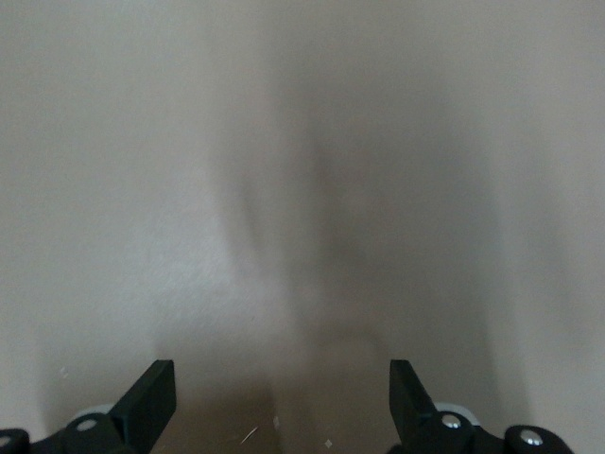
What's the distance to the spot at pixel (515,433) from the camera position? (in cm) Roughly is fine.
~10 cm
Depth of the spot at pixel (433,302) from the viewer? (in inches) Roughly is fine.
~12 in
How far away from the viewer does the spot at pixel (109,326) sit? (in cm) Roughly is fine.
~28 cm
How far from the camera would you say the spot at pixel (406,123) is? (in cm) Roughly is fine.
~30 cm
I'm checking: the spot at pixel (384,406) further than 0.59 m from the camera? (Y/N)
N
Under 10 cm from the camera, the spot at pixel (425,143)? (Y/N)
N
